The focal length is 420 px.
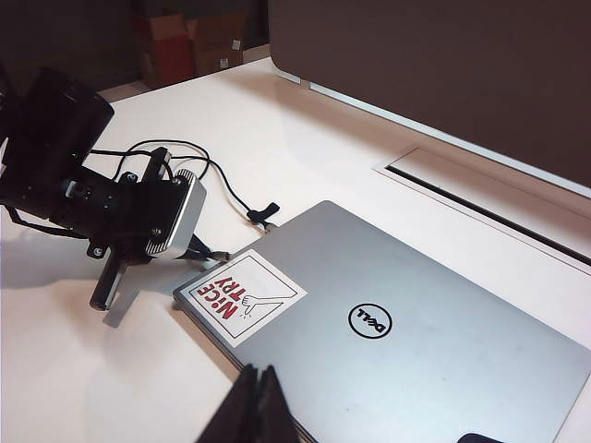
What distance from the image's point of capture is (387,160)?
2.187 ft

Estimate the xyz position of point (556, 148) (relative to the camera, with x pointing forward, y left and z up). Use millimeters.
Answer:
(575, -348, 98)

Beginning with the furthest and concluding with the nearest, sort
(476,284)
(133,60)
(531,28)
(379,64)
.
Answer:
(133,60)
(379,64)
(531,28)
(476,284)

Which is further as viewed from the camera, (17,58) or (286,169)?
(17,58)

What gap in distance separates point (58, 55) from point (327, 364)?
2.761m

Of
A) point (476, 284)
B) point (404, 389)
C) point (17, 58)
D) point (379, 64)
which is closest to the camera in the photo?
point (404, 389)

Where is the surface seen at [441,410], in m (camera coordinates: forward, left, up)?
(0.327, -0.109, -0.147)

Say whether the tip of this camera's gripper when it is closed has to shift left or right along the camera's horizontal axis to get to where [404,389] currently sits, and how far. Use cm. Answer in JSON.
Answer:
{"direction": "right", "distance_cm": 9.2}

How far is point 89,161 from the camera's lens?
654 millimetres

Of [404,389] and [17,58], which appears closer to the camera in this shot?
[404,389]

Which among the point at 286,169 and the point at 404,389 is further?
the point at 286,169

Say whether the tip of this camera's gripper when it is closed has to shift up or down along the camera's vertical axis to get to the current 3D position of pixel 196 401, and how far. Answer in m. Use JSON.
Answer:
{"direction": "down", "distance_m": 0.113}

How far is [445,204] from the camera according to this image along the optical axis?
0.573 meters

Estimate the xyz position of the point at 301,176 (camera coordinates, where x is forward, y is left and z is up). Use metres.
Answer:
(0.625, -0.001, 0.065)

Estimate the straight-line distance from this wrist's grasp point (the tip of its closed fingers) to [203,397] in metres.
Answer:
0.288

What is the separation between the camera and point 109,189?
0.379 m

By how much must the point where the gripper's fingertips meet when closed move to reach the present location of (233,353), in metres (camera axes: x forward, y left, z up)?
(0.268, 0.050, -0.078)

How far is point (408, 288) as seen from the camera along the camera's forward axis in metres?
0.426

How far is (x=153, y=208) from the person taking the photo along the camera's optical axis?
346 millimetres

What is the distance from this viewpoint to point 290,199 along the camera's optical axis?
0.579m

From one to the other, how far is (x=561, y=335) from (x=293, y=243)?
0.274 m

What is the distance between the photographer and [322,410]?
1.069ft

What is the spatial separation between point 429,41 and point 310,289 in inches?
17.07

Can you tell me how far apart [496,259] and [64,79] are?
467mm

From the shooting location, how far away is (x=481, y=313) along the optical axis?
0.402m

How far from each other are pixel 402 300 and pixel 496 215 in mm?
229

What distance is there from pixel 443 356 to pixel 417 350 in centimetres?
2.2
